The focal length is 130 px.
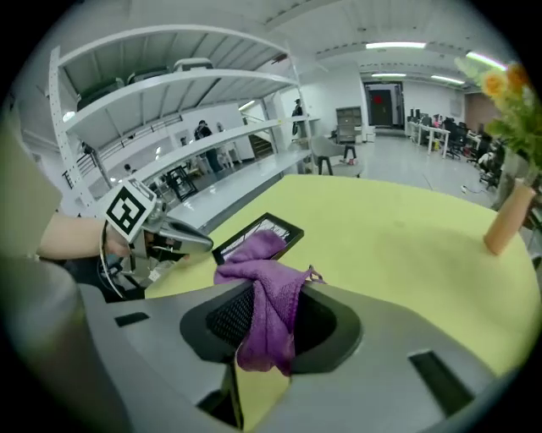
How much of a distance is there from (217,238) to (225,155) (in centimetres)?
422.5

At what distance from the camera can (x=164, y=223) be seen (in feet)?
0.62

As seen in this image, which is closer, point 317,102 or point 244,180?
point 244,180

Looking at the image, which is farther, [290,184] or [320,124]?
[320,124]

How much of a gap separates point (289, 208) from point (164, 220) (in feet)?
0.92

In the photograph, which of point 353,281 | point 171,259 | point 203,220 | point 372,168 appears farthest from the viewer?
point 372,168

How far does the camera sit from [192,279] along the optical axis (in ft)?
0.69

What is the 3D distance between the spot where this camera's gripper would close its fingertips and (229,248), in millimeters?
159

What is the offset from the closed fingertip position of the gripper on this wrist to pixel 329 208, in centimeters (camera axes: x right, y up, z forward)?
(14.2, 7.0, 18.0)

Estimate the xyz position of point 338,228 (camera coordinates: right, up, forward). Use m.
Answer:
(0.128, -0.025, 0.233)

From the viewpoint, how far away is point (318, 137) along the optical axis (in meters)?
1.28

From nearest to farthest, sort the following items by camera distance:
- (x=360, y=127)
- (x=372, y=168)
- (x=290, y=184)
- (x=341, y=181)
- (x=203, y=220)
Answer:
1. (x=341, y=181)
2. (x=290, y=184)
3. (x=203, y=220)
4. (x=372, y=168)
5. (x=360, y=127)

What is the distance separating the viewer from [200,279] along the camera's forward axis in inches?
8.18

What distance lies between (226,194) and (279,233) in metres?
0.81

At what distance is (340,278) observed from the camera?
16.2 cm

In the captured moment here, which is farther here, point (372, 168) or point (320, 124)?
point (320, 124)

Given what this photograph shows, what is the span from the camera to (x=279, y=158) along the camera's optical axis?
144.8 cm

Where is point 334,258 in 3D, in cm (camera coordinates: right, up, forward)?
(9.9, -6.9, 18.9)

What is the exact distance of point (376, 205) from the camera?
242mm

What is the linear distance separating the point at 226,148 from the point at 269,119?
2622 millimetres

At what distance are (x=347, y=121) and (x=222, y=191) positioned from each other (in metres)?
4.82

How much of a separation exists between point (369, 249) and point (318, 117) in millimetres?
5142

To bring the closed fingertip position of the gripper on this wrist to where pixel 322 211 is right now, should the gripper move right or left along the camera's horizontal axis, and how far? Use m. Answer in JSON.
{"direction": "right", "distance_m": 0.122}

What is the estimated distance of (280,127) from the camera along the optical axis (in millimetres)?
1574

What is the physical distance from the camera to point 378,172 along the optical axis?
1837 millimetres

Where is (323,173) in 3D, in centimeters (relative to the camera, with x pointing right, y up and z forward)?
(51.9, 43.2, 122.9)

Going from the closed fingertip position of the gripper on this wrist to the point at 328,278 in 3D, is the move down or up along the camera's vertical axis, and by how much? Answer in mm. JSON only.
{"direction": "down", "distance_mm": 39}
